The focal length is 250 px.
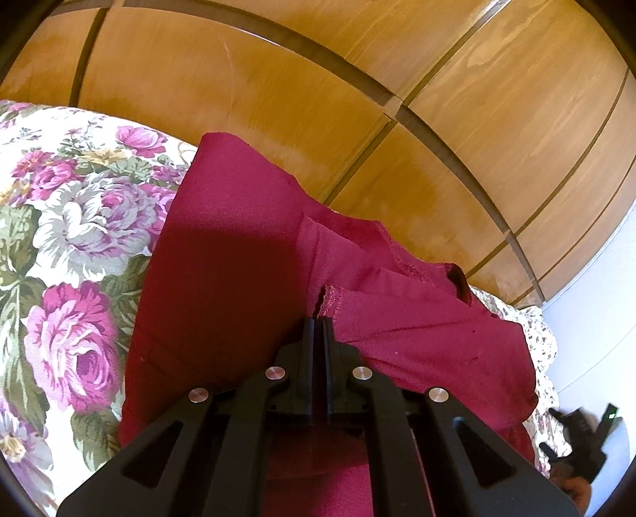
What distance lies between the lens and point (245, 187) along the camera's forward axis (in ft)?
0.423

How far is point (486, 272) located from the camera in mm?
494

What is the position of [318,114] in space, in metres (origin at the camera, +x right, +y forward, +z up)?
(0.002, 0.234, 0.167)

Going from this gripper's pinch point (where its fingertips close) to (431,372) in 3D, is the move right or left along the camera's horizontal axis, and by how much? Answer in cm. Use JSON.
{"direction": "right", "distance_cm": 8.3}

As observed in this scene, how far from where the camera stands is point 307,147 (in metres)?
0.264

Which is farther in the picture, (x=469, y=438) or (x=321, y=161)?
(x=321, y=161)

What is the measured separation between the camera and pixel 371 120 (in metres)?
0.242

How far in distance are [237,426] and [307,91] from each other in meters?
0.278

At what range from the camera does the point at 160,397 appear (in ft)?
0.216

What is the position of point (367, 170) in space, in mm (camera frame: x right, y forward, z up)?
(64, 292, 122)

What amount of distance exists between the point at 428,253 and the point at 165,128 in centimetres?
45.7

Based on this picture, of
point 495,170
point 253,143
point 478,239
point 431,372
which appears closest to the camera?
point 431,372

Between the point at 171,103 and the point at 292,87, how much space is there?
139mm

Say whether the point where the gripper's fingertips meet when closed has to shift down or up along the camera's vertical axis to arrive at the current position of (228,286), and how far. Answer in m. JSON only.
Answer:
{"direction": "up", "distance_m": 0.025}

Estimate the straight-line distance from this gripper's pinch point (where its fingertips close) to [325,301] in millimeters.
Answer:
17

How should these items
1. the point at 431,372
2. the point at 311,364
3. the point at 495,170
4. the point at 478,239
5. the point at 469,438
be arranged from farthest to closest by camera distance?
1. the point at 478,239
2. the point at 495,170
3. the point at 431,372
4. the point at 311,364
5. the point at 469,438

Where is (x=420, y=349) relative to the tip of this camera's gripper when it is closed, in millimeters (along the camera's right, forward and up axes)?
(73, 23, -24)

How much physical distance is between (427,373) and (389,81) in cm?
28.4

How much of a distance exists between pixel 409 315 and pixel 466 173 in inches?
10.64

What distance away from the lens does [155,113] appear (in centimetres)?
19.6

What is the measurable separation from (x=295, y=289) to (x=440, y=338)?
0.392ft

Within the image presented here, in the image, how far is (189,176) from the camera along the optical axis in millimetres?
117

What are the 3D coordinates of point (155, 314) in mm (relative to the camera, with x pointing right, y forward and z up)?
(-63, 79, -19)

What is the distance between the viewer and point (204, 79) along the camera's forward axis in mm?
183

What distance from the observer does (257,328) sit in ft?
0.354

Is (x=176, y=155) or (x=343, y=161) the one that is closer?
(x=176, y=155)

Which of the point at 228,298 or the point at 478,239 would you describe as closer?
the point at 228,298
